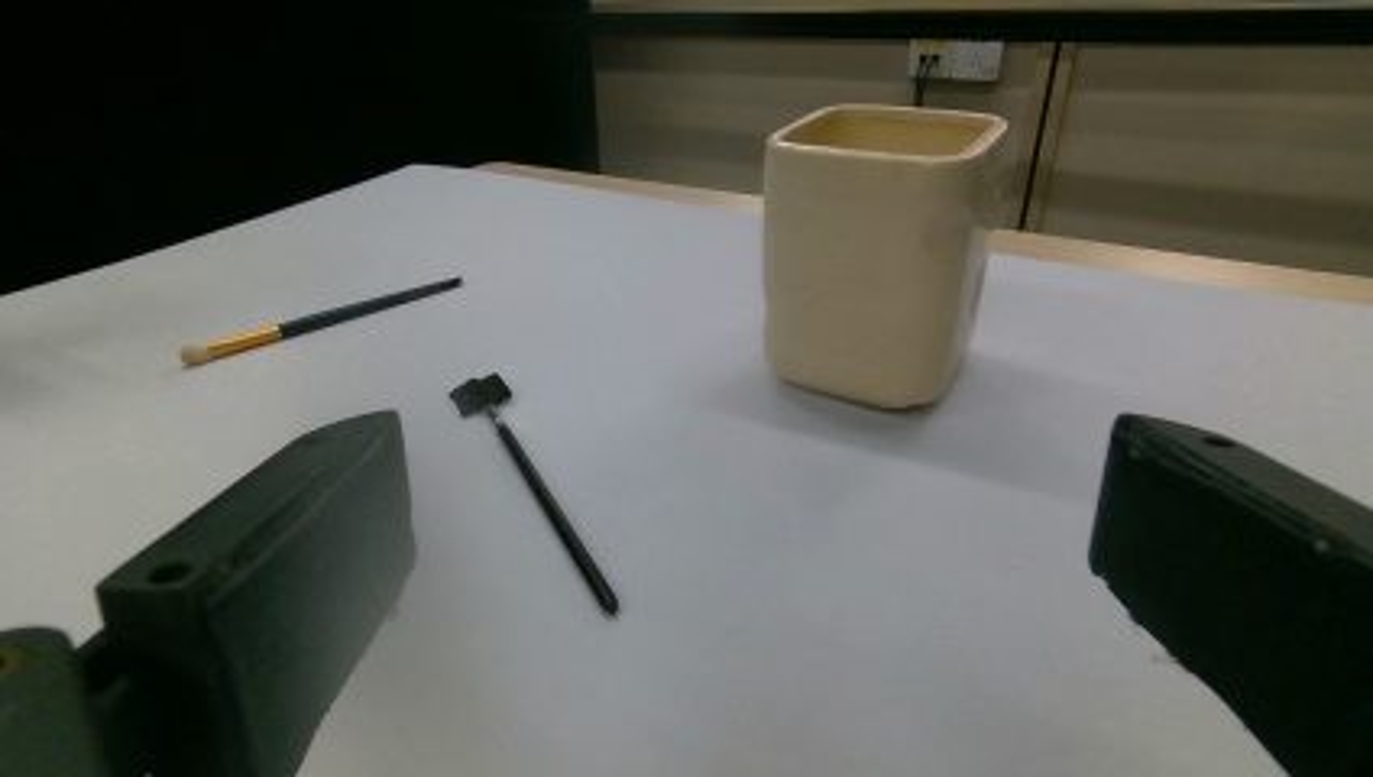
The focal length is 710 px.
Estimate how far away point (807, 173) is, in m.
0.264
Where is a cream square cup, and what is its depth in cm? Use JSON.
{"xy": [879, 169], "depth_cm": 24.9}
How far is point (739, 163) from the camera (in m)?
1.699
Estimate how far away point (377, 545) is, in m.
0.080
